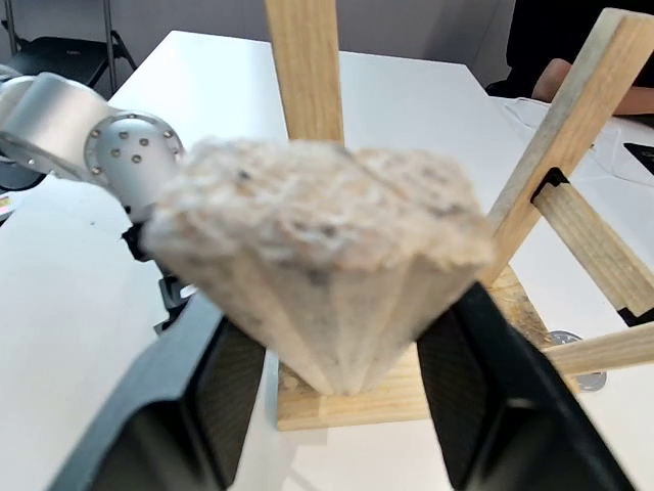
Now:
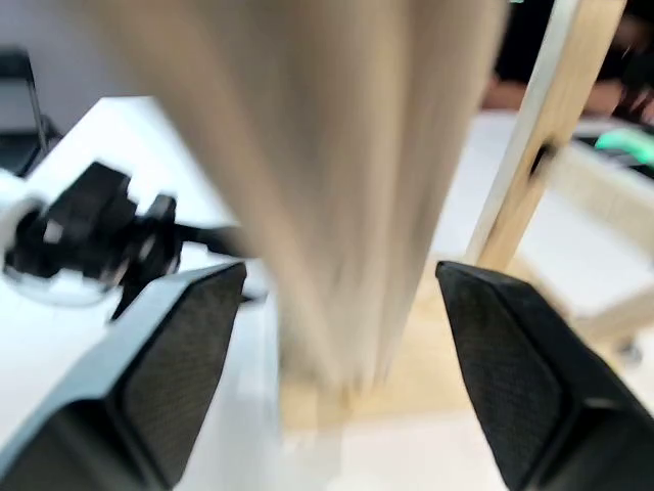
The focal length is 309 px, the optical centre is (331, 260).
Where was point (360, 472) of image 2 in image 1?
[332, 435]
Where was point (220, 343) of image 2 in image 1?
on the gripper
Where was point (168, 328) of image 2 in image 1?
on the gripper
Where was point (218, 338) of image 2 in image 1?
on the gripper
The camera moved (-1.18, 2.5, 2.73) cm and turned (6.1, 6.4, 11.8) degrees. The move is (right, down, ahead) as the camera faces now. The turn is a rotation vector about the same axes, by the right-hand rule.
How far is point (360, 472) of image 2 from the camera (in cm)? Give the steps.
In image 1: (332, 435)
Lens distortion: small
With the camera's turn undone = (332, 435) rotated by (-6.1, -6.4, -11.8) degrees = (338, 480)
Disparity in x = 338 - 360 = -22 px
Pixels from centre = 338 - 331 = 7 px
Depth = (focal length · move right - pixels from centre · move ahead) / disparity = (309 · (-1.18) - 7 · 2.73) / (-22) = (-364.62 - 19.11) / (-22) = -383.73 / (-22) = 17.4 cm
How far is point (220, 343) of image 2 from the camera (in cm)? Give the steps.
In image 1: it moves with the camera, so can't triangulate
Depth ≈ 8.3 cm
